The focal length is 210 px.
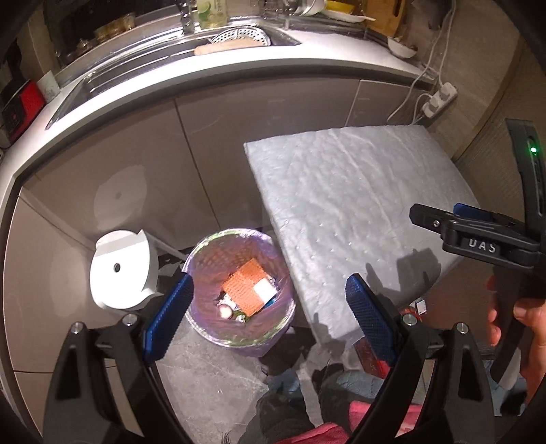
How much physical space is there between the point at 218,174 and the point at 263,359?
813 mm

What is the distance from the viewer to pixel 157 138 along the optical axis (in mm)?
405

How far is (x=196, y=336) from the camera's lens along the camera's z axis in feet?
2.805

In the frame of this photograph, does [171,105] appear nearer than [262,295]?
Yes

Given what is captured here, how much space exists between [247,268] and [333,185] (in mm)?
373

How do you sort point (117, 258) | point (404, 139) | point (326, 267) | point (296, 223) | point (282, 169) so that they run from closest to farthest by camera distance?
point (326, 267), point (296, 223), point (282, 169), point (404, 139), point (117, 258)

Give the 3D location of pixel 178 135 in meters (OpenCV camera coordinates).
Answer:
(-0.211, -0.200, 0.425)

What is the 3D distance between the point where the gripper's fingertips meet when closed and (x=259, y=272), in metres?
0.501

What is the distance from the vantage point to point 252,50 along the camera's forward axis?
0.347 metres

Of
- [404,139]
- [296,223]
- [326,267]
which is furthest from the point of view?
[404,139]

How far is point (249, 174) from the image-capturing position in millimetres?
642

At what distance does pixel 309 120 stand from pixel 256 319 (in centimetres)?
53.8

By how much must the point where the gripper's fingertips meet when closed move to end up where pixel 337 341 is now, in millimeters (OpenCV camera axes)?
(98, 136, 125)

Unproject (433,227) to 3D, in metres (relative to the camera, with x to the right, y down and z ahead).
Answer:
(0.129, 0.004, 0.129)

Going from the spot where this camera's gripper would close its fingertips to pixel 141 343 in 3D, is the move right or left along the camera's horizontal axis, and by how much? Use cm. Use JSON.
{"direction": "left", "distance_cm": 4.8}

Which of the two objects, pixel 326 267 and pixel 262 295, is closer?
pixel 326 267

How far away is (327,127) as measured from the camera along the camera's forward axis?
0.552 meters

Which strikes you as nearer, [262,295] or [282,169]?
[282,169]

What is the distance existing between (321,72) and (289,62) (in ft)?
0.307

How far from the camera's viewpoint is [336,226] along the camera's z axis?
1.087 ft

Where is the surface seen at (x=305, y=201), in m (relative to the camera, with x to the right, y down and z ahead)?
(0.061, -0.035, 0.352)

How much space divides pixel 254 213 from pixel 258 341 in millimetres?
562

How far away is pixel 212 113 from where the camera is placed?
1.333ft

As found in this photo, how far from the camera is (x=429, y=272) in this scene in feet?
0.967

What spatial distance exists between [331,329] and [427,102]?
75.7 centimetres

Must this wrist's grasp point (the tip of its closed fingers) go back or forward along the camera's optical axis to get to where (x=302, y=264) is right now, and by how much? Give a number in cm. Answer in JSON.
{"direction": "forward", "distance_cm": 17.2}

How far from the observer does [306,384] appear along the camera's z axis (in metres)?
0.764
